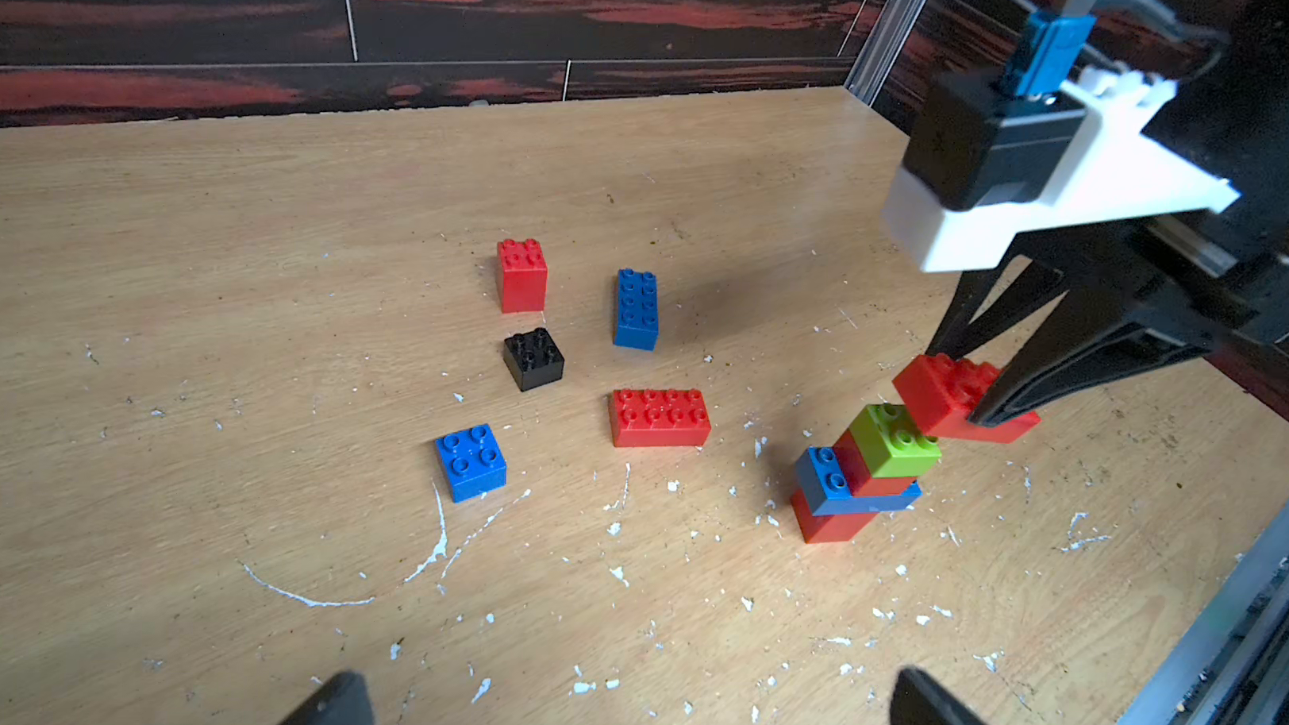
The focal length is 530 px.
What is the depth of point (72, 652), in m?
0.233
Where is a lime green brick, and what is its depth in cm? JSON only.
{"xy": [894, 440], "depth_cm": 27.2}
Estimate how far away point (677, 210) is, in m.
0.533
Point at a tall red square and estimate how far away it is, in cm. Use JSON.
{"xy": [521, 273], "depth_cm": 38.1}
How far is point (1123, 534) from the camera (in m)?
0.401
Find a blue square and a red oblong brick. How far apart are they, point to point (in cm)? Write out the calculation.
Blue square: at (470, 460), depth ~ 30.3 cm
Red oblong brick: at (942, 392), depth ~ 23.8 cm
Offset in the image plane ~ 23.0 cm
Depth offset = 30.3 - 23.8 = 6.5 cm
Straight-line distance = sqrt(offset in the image plane**2 + depth offset**2) = sqrt(23.0**2 + 6.5**2) = 23.9 cm
